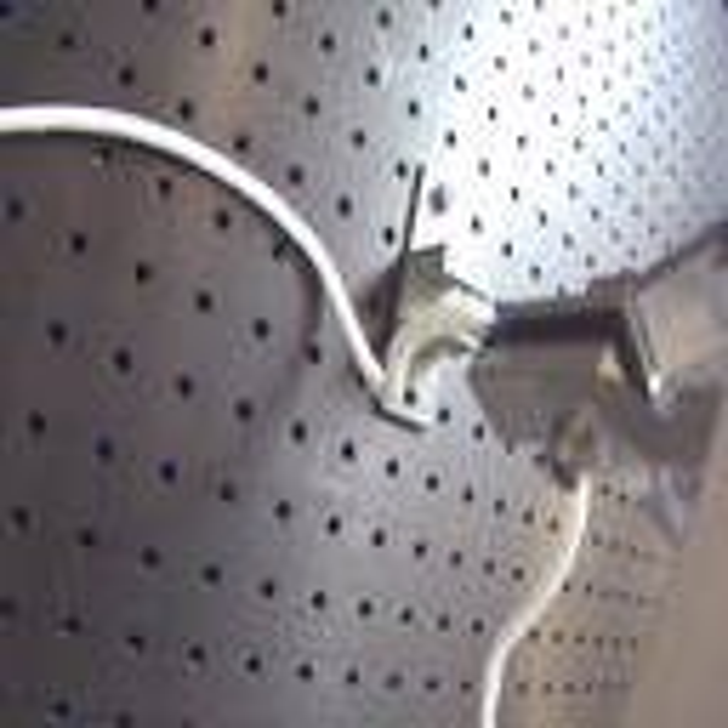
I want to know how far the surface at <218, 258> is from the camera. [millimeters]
221 mm
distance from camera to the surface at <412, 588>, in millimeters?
277 mm
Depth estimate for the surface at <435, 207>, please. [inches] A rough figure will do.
11 in
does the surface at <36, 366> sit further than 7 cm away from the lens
Yes
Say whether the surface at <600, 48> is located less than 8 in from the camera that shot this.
No
